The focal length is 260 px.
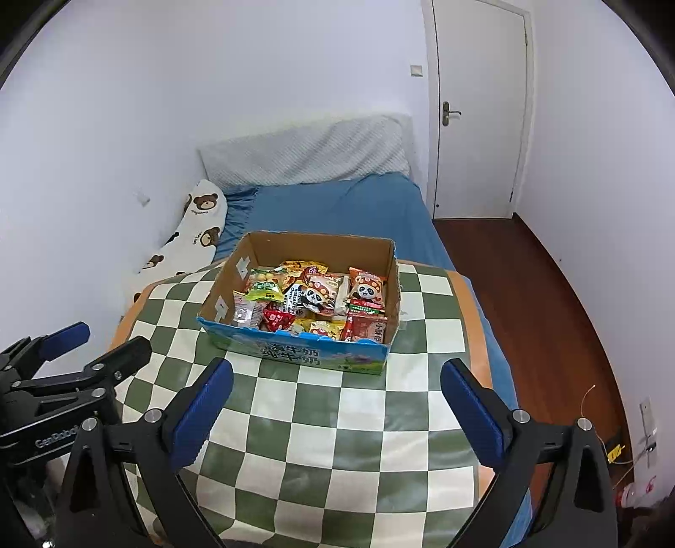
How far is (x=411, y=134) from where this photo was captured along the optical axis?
1.635m

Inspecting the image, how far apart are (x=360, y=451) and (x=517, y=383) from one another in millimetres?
1210

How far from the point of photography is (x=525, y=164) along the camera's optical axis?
1.713 metres

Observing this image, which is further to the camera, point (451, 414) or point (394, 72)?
point (394, 72)

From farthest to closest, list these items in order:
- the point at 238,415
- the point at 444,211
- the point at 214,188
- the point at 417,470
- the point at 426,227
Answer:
the point at 444,211 > the point at 214,188 > the point at 426,227 > the point at 238,415 > the point at 417,470

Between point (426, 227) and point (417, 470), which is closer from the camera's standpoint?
point (417, 470)

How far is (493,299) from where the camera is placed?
4.862ft

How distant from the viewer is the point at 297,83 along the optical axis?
1.416 m

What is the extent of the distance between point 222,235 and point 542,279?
2.294 metres

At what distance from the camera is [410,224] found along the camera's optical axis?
1312mm

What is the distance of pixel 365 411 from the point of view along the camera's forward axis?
40.1 centimetres

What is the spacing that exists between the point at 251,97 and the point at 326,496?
81.23 inches

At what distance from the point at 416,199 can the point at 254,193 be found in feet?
3.701

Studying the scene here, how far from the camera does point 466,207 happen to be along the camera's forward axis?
2.097 m

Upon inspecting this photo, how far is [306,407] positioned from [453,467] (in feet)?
0.927

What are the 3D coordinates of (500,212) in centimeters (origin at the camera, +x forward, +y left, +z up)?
(210.3, -156.4, 61.0)

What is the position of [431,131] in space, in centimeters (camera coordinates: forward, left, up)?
(165.3, -70.5, 107.8)

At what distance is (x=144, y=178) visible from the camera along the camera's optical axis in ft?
3.681

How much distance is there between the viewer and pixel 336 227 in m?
1.373

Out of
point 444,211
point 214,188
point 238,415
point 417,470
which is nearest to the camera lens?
point 417,470

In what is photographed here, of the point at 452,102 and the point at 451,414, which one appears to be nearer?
the point at 451,414

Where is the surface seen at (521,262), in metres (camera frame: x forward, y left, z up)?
(1.698, -1.471, 0.110)

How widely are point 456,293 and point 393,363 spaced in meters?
0.241
